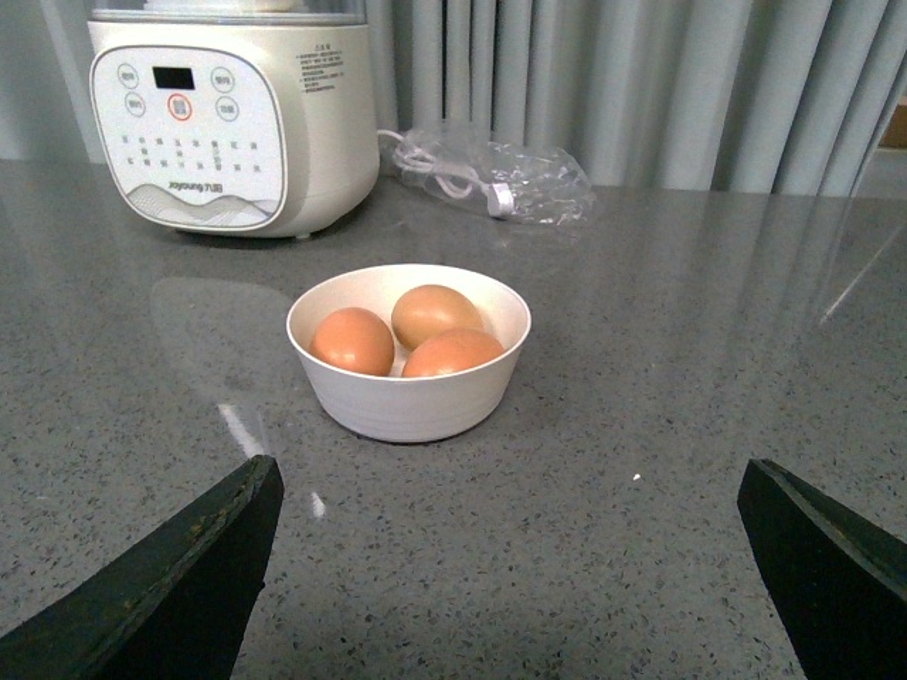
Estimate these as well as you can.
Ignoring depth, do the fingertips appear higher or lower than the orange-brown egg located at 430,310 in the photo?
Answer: Lower
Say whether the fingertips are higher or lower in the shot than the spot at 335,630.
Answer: Higher
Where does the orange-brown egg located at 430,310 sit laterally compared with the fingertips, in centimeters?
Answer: Left 2 cm
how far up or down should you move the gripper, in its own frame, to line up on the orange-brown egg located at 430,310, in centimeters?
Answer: Down 6 cm
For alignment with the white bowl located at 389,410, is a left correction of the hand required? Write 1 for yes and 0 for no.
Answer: 1
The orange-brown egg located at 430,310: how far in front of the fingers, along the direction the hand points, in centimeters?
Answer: 19 cm
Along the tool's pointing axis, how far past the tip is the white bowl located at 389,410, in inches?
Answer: 5 in
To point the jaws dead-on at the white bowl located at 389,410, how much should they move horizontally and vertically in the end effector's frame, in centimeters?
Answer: Left 4 cm, then down 8 cm
